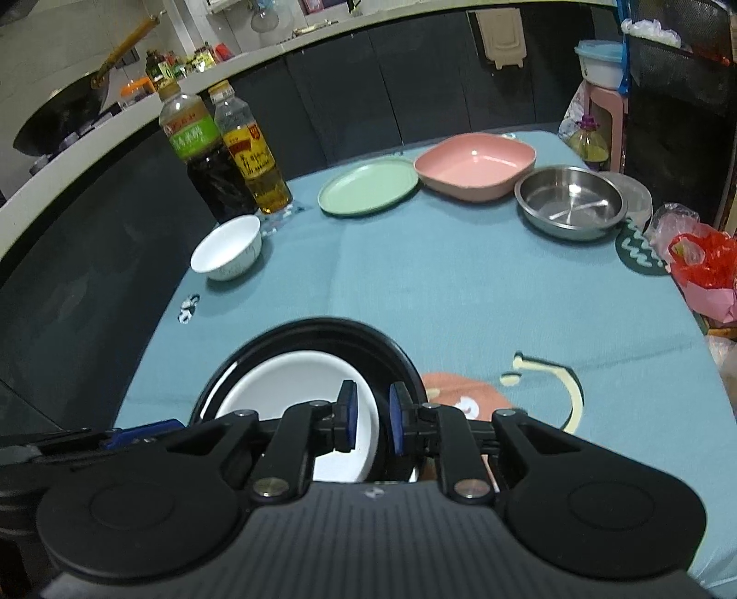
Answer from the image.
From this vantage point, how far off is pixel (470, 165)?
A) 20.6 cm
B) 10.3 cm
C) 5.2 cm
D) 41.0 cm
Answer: D)
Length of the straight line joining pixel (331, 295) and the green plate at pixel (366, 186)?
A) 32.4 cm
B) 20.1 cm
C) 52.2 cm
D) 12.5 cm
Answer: B)
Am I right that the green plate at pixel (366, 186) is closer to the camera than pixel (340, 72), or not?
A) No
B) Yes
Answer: B)
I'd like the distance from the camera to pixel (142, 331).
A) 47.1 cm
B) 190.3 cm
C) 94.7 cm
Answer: A)
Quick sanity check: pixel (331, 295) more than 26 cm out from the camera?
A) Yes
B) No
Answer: A)
